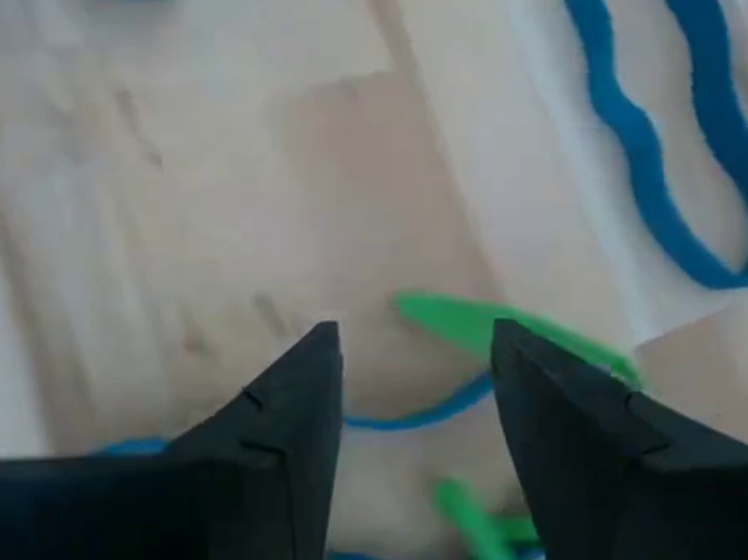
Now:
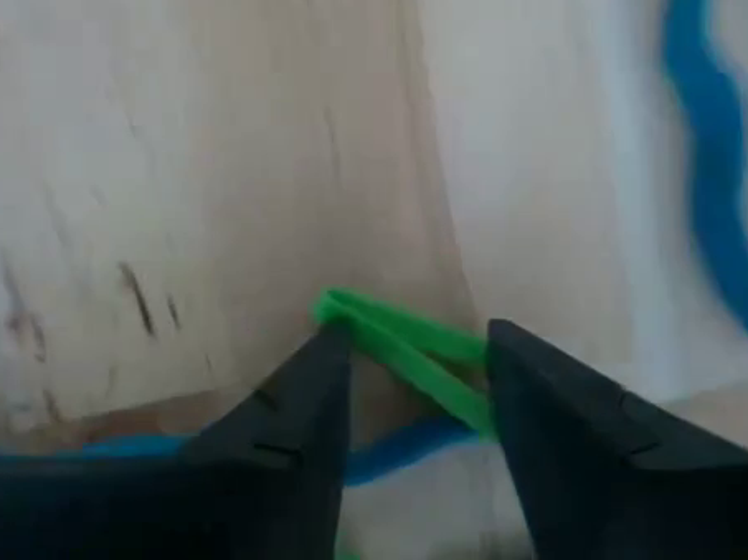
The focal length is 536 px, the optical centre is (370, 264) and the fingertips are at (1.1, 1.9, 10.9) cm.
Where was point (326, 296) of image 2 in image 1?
[403, 294]
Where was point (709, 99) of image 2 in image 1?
[628, 123]
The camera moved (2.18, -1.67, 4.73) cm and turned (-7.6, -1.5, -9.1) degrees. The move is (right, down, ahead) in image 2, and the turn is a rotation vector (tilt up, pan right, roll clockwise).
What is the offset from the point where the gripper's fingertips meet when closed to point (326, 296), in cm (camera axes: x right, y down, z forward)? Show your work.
Same point in image 1: (403, 294)
Lens distortion: small
Without the rotation = (403, 294) rotated by (7.6, 1.5, 9.1) degrees = (418, 229)
Parallax in x = 418 - 326 = 92 px
Pixels from centre = 418 - 370 = 48 px
Depth = (focal length · move right - pixels from centre · move ahead) / parallax = (536 · 2.18 - 48 · 4.73) / 92 = (1168.48 - 227.04) / 92 = 941.44 / 92 = 10.2 cm
Right of the camera = (x - centre x) · depth / focal length = (326 - 370) · 10.2 / 536 = -0.8 cm
Down from the camera = (y - centre y) · depth / focal length = (296 - 264) · 10.2 / 536 = 0.6 cm
Offset = (right, down, depth) - fingertips = (-0.8, 0.6, 10.2) - (1.1, 1.9, 10.9) = (-1.9, -1.3, -0.7) cm
Between the fingers? maybe
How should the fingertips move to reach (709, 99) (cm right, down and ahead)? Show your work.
Same point in image 1: (628, 123)
Lens distortion: small
Without the rotation = (628, 123) rotated by (7.6, 1.5, 9.1) degrees = (682, 89)
Parallax in x = 682 - 709 = -27 px
Pixels from centre = 682 - 370 = 312 px
Depth = (focal length · move right - pixels from centre · move ahead) / parallax = (536 · 2.18 - 312 · 4.73) / (-27) = (1168.48 - 1475.76) / (-27) = -307.28 / (-27) = 11.4 cm
Right of the camera = (x - centre x) · depth / focal length = (709 - 370) · 11.4 / 536 = 7.2 cm
Down from the camera = (y - centre y) · depth / focal length = (99 - 264) · 11.4 / 536 = -3.5 cm
Offset = (right, down, depth) - fingertips = (7.2, -3.5, 11.4) - (1.1, 1.9, 10.9) = (6.1, -5.4, 0.5) cm
Between the fingers? no
